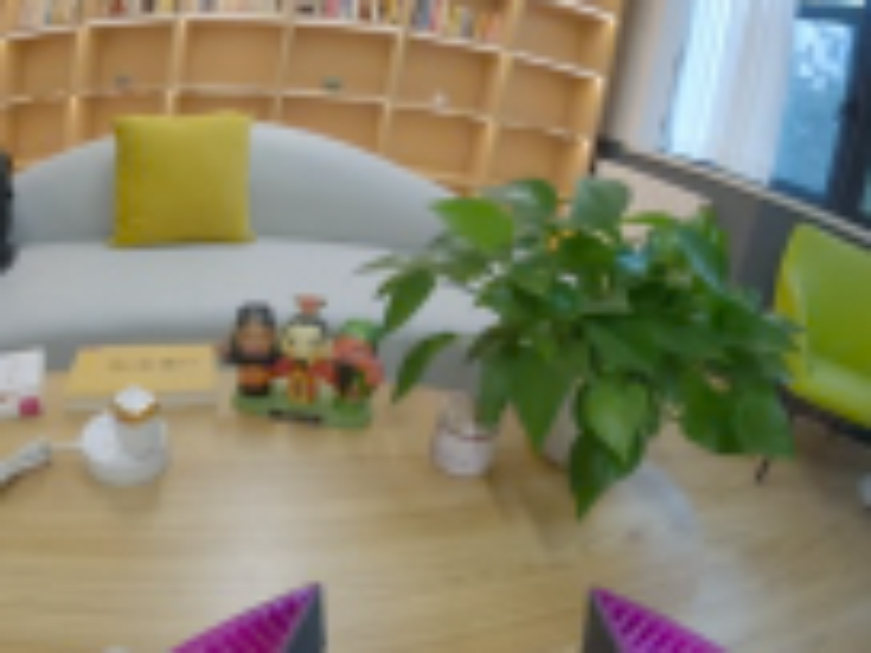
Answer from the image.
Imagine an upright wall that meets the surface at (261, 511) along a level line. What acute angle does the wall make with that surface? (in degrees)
90 degrees
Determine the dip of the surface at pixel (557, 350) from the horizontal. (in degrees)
38 degrees
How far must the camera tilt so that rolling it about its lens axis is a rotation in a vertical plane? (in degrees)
22 degrees
